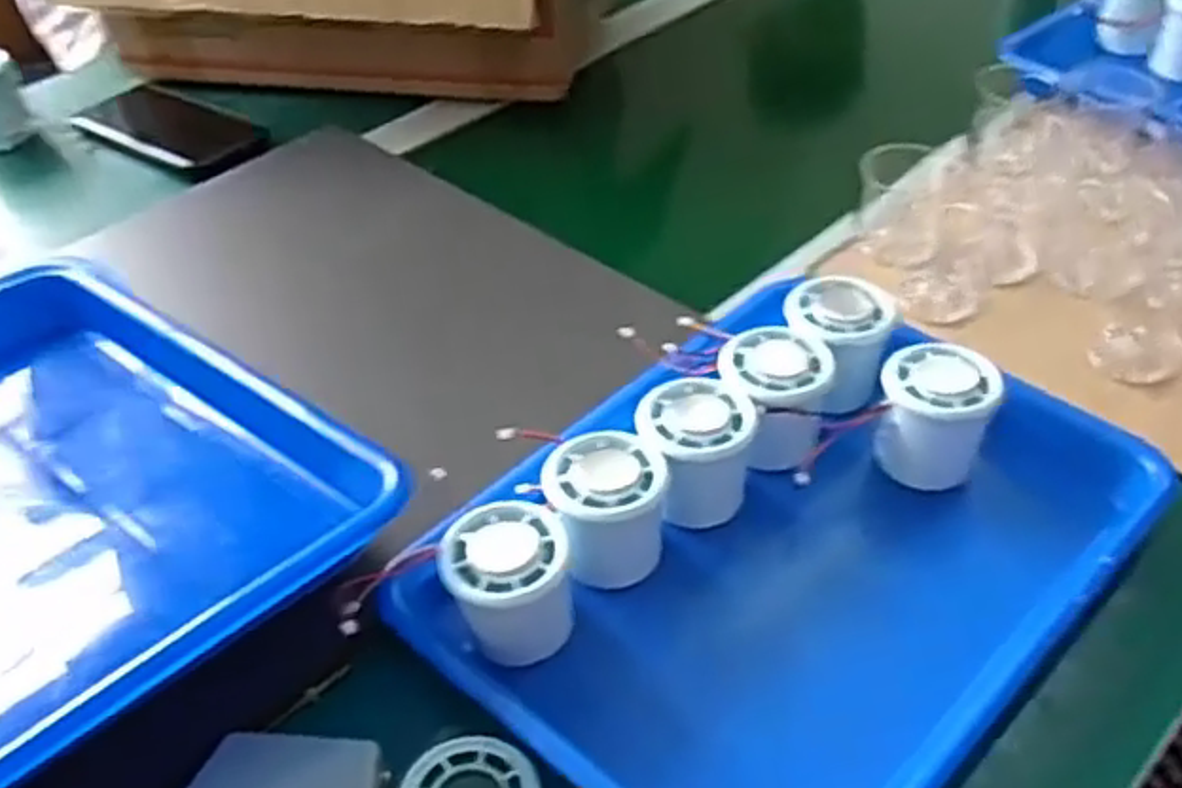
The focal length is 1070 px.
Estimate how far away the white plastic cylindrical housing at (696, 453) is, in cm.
54.7
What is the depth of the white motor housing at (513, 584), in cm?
48.9
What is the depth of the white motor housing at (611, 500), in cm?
52.2
